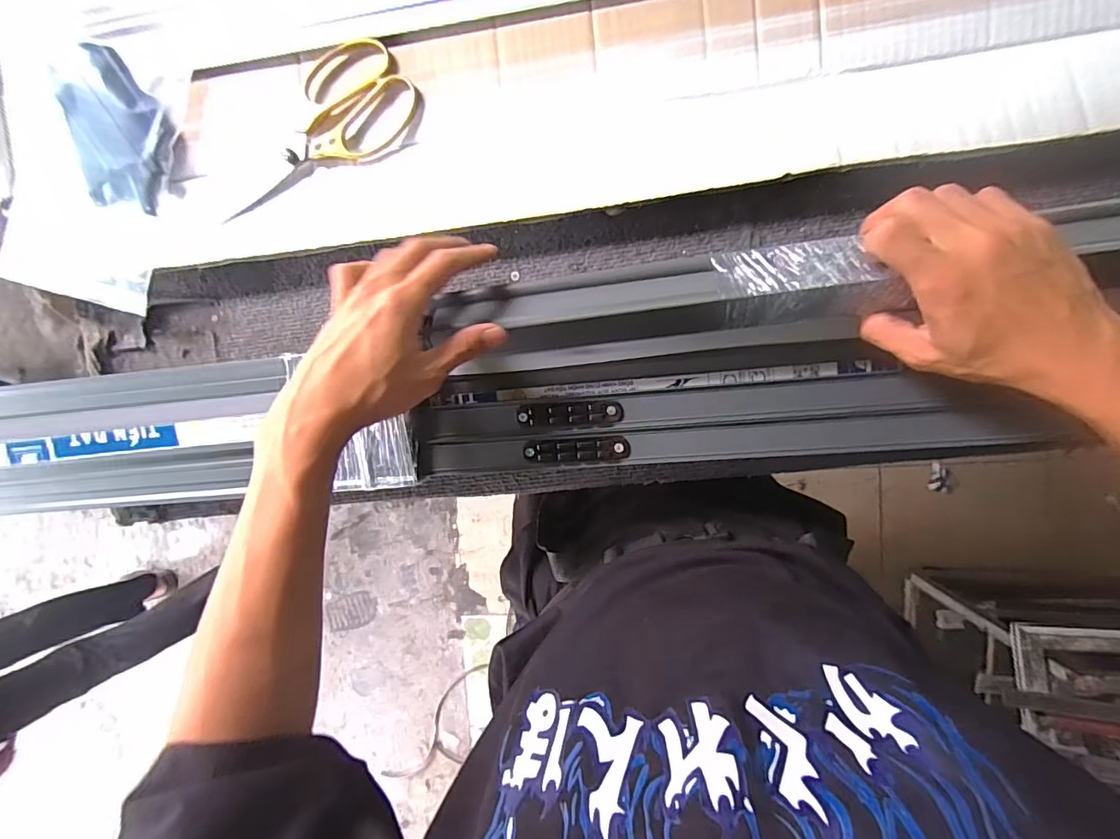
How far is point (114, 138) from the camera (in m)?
0.416
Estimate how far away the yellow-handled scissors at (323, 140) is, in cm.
41.8
